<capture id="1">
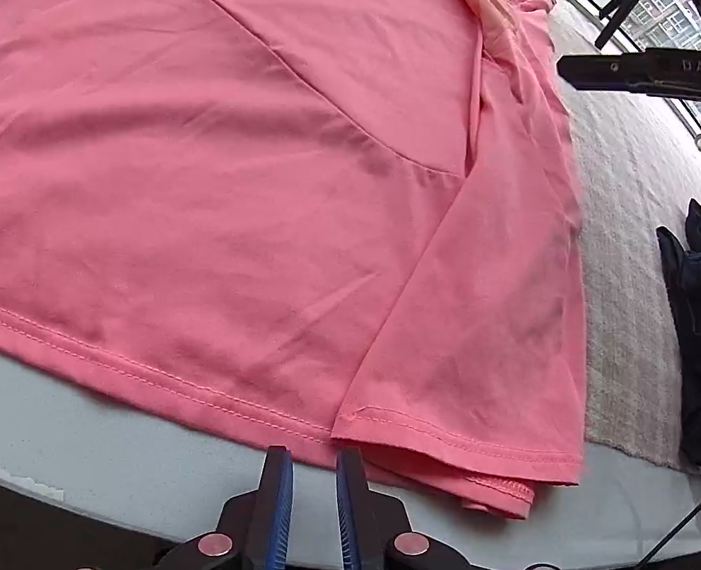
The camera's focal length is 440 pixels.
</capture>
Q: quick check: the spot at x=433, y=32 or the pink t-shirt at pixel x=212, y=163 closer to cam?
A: The pink t-shirt at pixel x=212, y=163.
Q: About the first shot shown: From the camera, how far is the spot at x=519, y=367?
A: The camera is 18.0 centimetres from the spot at x=519, y=367.
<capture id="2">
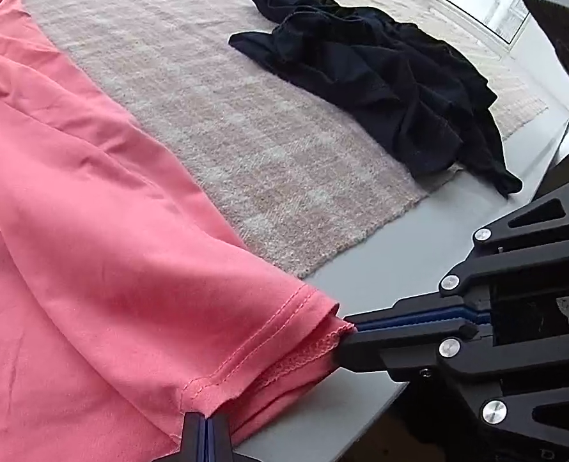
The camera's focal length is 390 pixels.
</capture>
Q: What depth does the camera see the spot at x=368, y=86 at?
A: Roughly 29.9 centimetres.
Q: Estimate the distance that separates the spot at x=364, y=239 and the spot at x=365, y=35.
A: Somewhere around 21.4 centimetres.
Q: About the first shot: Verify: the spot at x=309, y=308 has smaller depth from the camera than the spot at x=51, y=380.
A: no
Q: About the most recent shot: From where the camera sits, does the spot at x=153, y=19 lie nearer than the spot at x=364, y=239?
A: no
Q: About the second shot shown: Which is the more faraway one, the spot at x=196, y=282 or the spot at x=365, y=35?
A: The spot at x=365, y=35 sits farther back.
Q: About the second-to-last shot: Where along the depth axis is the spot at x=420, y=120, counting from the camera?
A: I'd say 21.8 centimetres.
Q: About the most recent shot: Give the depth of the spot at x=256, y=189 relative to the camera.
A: It's about 21.9 centimetres away.
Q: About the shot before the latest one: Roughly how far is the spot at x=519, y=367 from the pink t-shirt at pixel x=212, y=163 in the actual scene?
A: It's about 15.4 centimetres.
